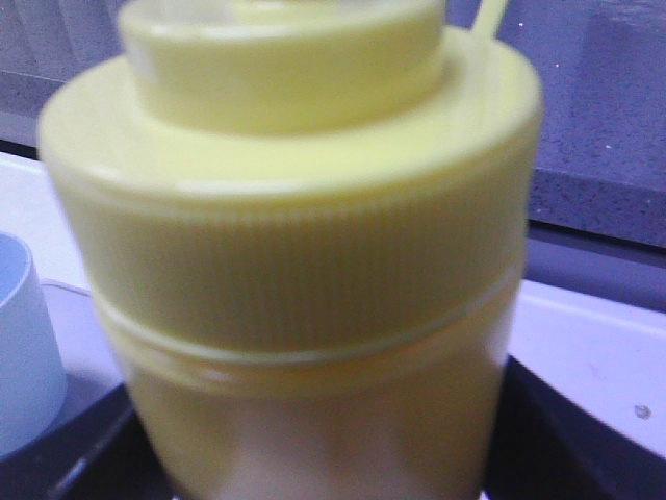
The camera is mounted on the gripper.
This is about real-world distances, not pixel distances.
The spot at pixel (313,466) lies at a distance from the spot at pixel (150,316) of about 3 cm.
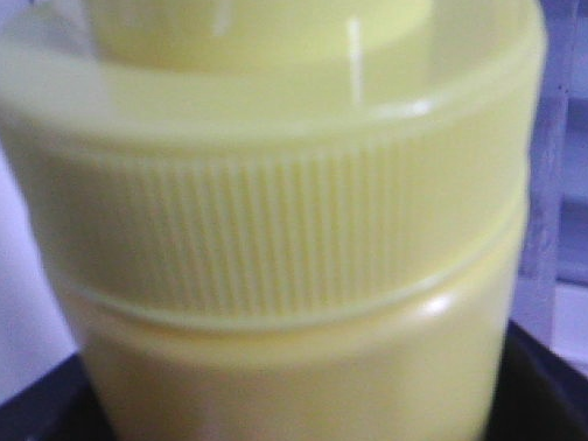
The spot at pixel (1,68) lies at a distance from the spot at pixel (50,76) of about 1 cm.
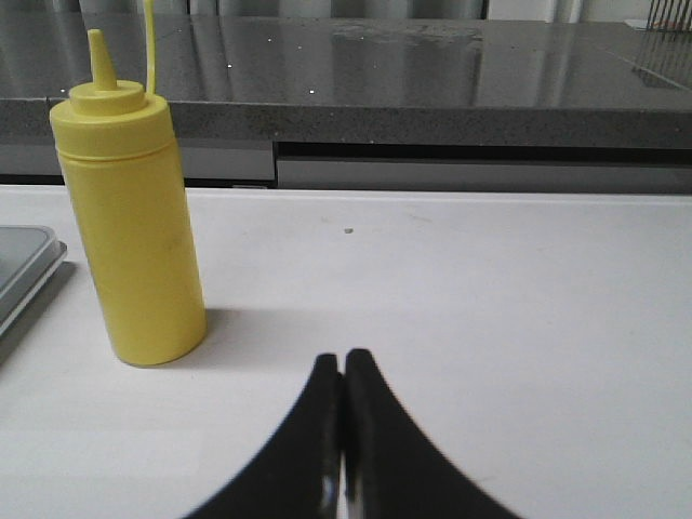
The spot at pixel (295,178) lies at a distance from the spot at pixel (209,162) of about 10 cm.
